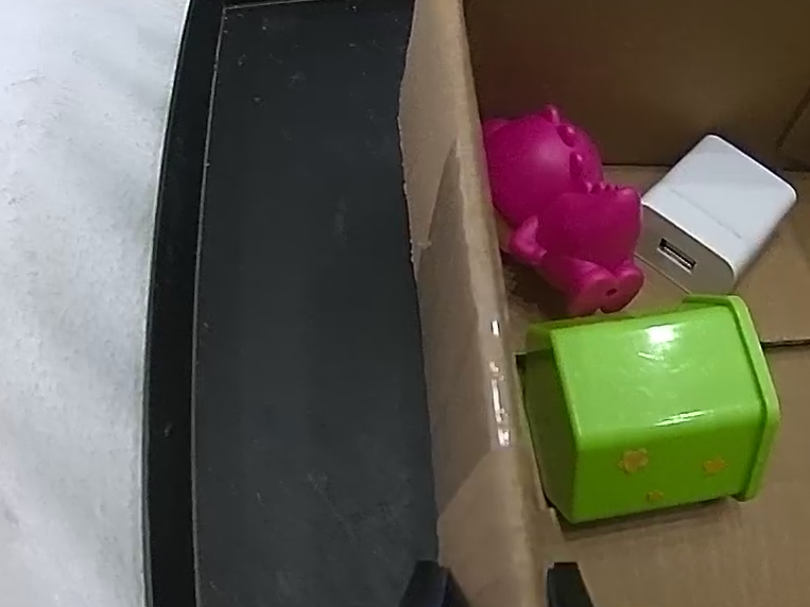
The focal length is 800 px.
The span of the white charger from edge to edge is 38 mm.
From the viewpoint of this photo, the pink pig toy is 201 mm away.
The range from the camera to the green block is 175 mm.
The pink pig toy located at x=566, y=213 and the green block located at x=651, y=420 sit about 61 mm from each other.
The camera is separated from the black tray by 227 mm.
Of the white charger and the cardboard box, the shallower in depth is the cardboard box.
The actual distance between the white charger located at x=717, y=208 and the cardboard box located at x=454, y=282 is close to 117 mm.
